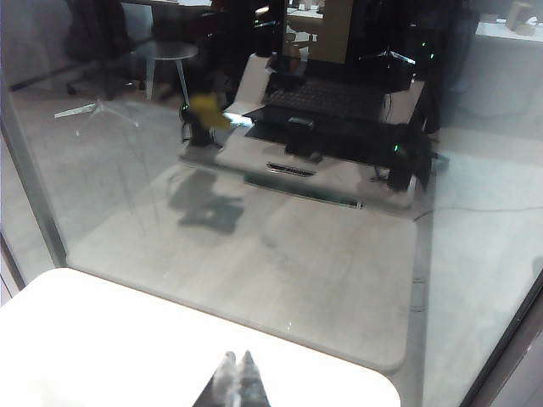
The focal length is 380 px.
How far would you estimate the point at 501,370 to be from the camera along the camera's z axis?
1.847 feet

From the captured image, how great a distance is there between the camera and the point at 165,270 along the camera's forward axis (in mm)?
815

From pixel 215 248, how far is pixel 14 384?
42.7cm

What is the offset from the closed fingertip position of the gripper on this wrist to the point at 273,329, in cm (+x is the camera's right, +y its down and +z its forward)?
(0.4, 19.6, 61.1)

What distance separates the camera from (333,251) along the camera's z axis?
886mm

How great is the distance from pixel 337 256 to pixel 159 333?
407 mm

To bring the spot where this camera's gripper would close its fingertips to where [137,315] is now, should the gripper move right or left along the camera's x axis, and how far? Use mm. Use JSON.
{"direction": "left", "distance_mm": 247}

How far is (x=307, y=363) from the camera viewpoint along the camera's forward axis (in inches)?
25.89

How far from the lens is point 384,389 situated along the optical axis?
2.055ft

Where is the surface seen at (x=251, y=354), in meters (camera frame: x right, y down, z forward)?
(-0.043, 0.262, 0.667)

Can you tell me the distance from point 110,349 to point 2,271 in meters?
0.322

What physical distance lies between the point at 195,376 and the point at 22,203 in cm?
51.3

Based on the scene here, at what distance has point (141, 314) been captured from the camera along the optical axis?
0.720 m

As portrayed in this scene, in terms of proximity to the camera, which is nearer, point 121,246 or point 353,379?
point 353,379

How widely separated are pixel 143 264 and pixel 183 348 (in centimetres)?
23.2

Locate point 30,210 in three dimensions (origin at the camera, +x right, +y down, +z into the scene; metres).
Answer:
(-0.518, 0.018, 0.816)

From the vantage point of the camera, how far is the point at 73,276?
784 mm

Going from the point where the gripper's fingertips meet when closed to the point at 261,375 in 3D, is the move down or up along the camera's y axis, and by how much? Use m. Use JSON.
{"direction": "down", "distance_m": 0.247}

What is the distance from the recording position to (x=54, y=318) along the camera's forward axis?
0.702 m

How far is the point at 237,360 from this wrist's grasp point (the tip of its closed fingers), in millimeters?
608

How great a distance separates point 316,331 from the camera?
70.6 cm

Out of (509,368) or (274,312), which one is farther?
(274,312)

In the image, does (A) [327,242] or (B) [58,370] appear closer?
(B) [58,370]

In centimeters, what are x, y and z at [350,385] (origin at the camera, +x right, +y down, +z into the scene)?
(12.1, 29.8, 63.0)

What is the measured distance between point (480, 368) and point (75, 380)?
25.24 inches
